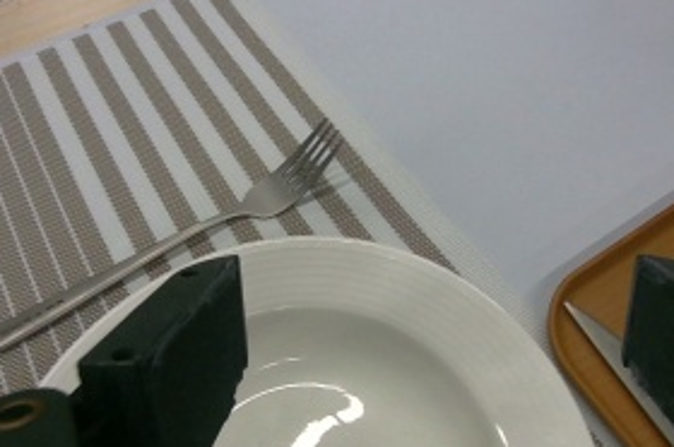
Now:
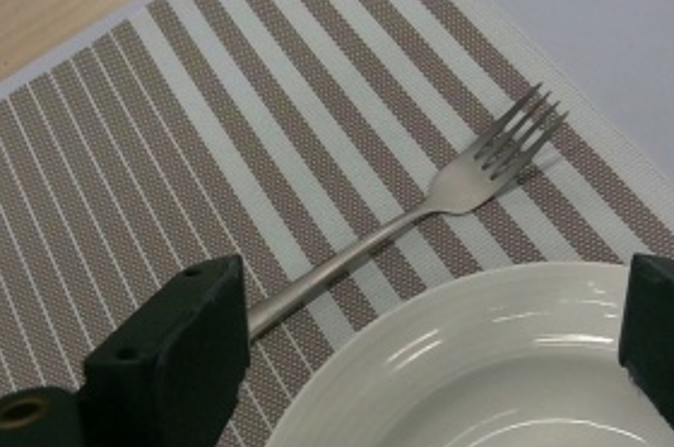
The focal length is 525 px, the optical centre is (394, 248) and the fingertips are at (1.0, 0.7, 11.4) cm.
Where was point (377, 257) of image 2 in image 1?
[193, 248]
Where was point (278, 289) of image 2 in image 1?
[102, 271]
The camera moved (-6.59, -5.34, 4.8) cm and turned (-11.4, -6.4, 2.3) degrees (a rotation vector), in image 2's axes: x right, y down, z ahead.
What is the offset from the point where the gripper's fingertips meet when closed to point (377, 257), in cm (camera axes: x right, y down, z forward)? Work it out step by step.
Match in image 1: (193, 248)
Lens distortion: small
Corrected for the turn = (193, 248) rotated by (11.4, 6.4, -2.3) degrees = (253, 151)
Disparity in x = 253 - 377 = -124 px
Pixels from centre = 253 - 394 = -141 px
Depth = (focal length × move right - pixels from centre × move ahead) / disparity = (525 × (-6.59) - (-141) × 4.8) / (-124) = (-3459.75 - (-676.8)) / (-124) = -2782.95 / (-124) = 22.4 cm
Right of the camera = (x - centre x) × depth / focal length = (377 - 394) × 22.4 / 525 = -0.7 cm
Down from the camera = (y - centre y) × depth / focal length = (257 - 248) × 22.4 / 525 = 0.4 cm
From the fingertips = (right, down, depth) - fingertips = (-0.7, 0.4, 22.4) - (1.0, 0.7, 11.4) = (-1.7, -0.3, 11.0) cm
If I closed now, would that point be between the fingertips? no
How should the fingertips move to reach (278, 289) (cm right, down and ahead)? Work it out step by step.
Match in image 1: (102, 271)
Lens distortion: small
Corrected for the turn = (102, 271) rotated by (11.4, 6.4, -2.3) degrees = (172, 177)
Disparity in y = 177 - 289 = -112 px
Pixels from centre = 177 - 248 = -71 px
Depth = (focal length × move down - pixels from centre × move ahead) / disparity = (525 × (-5.34) - (-71) × 4.8) / (-112) = (-2803.5 - (-340.8)) / (-112) = -2462.7 / (-112) = 22.0 cm
Right of the camera = (x - centre x) × depth / focal length = (278 - 394) × 22.0 / 525 = -4.9 cm
Down from the camera = (y - centre y) × depth / focal length = (289 - 248) × 22.0 / 525 = 1.7 cm
From the fingertips = (right, down, depth) - fingertips = (-4.9, 1.7, 22.0) - (1.0, 0.7, 11.4) = (-5.9, 1.0, 10.6) cm
If I closed now, would that point be between the fingertips? no
